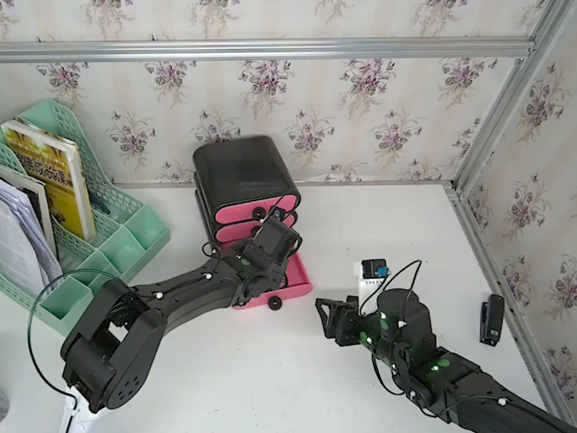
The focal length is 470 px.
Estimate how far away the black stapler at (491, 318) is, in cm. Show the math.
Edge pixels: (488, 344), (494, 293)
True size ≈ 10.6 cm
Size in pixels = √((494 − 488)² + (344 − 293)²) = 51 px
Depth = focal length × true size / size in pixels = 470 × 10.6 / 51 = 97.7 cm
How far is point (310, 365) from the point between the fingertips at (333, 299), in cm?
15.7
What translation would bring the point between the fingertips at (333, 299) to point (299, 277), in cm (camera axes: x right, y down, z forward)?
-3.4, -2.3, 17.2
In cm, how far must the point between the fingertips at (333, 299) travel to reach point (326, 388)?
17.7
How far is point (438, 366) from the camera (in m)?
0.626
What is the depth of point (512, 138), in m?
1.074
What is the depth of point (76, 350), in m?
0.551
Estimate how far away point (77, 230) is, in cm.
105.4
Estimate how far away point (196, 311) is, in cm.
61.5
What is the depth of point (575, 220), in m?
0.896
